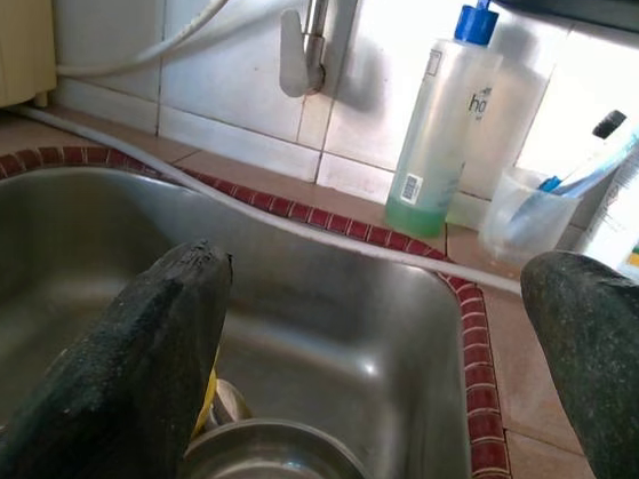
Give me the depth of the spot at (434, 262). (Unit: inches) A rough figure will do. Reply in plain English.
The spot at (434, 262) is at a depth of 15 in.

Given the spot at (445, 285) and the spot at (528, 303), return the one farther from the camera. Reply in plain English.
Of the two, the spot at (445, 285) and the spot at (528, 303), the farther is the spot at (445, 285).

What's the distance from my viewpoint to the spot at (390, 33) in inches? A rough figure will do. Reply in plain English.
Measured from the camera, the spot at (390, 33) is 17 in away.

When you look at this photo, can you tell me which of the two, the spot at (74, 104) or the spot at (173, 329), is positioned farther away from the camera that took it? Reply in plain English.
Depth comparison of the spot at (74, 104) and the spot at (173, 329): the farther is the spot at (74, 104).

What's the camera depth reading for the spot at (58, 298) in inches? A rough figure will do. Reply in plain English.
The photo places the spot at (58, 298) at a depth of 18 in.

